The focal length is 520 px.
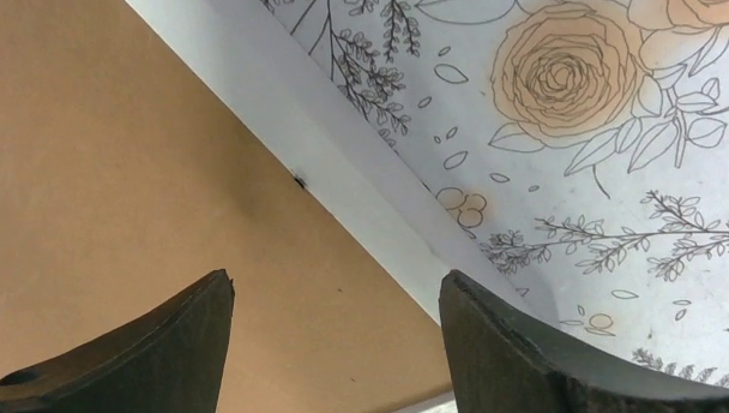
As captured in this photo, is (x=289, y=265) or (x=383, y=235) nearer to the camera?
(x=383, y=235)

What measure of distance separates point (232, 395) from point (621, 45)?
200mm

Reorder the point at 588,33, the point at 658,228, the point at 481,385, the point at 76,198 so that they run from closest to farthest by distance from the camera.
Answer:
the point at 481,385 → the point at 588,33 → the point at 658,228 → the point at 76,198

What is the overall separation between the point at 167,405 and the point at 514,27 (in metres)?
0.125

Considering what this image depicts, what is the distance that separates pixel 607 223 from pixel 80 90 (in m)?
0.173

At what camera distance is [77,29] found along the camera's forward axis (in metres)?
0.152

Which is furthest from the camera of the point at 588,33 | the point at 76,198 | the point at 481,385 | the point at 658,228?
the point at 76,198

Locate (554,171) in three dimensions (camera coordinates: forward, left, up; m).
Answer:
(0.162, -0.058, 0.011)

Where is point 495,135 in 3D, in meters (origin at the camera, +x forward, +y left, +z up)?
(0.160, -0.040, 0.022)

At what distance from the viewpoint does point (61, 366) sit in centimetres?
7.8

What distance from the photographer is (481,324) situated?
0.344 ft

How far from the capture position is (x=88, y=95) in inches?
6.39

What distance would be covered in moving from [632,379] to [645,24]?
0.335 feet

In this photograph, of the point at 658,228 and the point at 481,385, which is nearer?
the point at 481,385

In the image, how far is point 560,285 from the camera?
0.183 m

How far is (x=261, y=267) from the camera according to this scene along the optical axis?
7.29 inches

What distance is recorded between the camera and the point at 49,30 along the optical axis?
153 mm

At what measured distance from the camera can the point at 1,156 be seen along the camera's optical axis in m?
0.181

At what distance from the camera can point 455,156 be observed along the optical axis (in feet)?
0.545

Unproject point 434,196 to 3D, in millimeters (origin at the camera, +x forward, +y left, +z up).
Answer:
(175, -23, 3)

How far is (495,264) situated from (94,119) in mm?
145

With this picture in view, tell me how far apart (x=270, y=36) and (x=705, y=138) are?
12.5 centimetres

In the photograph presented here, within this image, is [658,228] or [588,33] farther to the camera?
[658,228]
